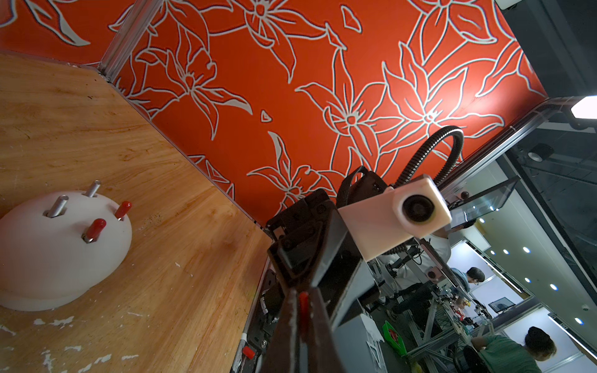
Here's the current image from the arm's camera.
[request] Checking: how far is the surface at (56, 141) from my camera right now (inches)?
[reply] The surface at (56, 141) sits about 15.4 in away.
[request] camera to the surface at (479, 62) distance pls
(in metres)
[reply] It's roughly 0.632 m from the lens.
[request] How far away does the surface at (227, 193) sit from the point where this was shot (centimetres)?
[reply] It's 79.1 cm away.
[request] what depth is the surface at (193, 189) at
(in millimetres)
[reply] Maybe 592 mm.
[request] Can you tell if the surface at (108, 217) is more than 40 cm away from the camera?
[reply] nope
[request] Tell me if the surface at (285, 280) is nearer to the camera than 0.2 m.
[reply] yep
